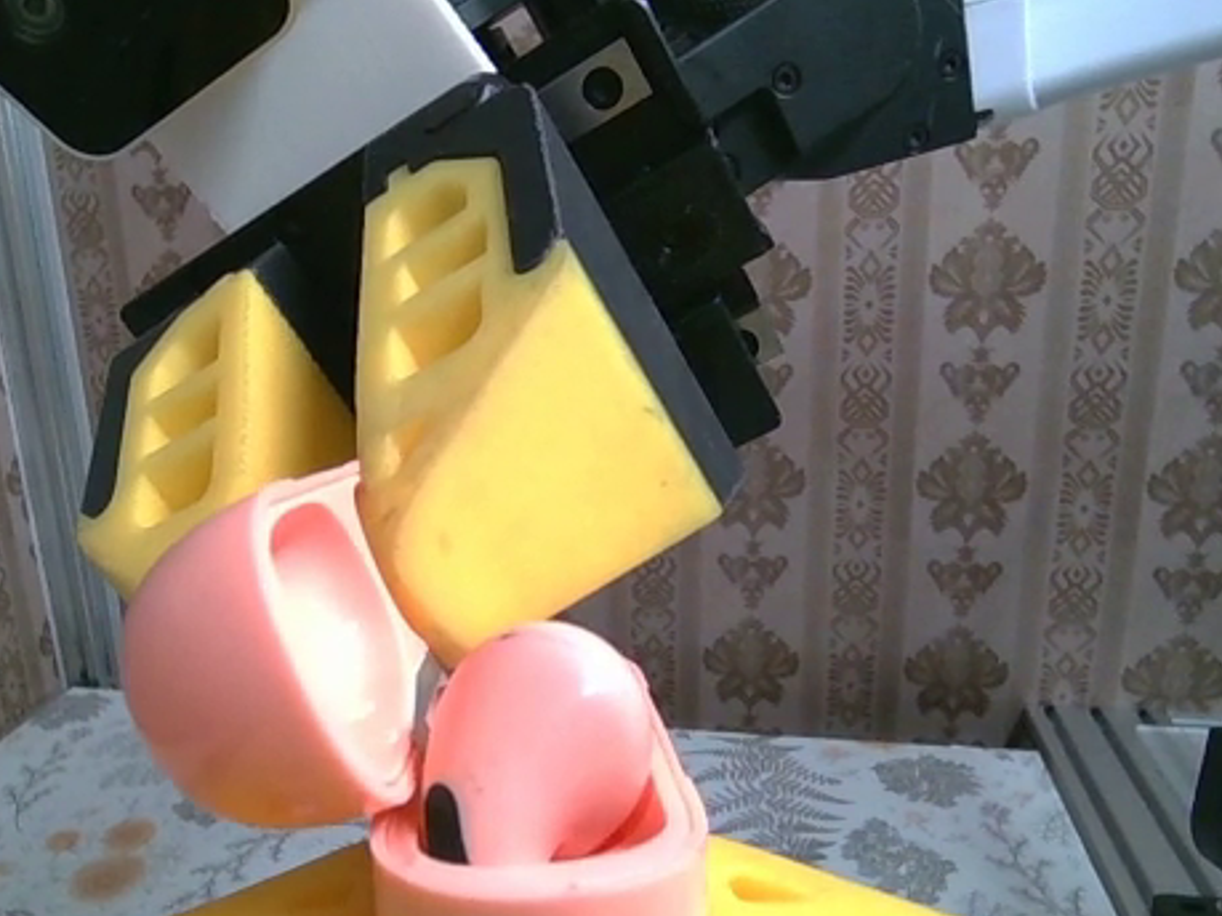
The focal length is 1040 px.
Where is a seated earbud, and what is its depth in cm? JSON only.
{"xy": [555, 730], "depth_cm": 6.3}
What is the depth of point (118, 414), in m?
0.14
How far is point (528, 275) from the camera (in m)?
0.10
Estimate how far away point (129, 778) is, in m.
0.68
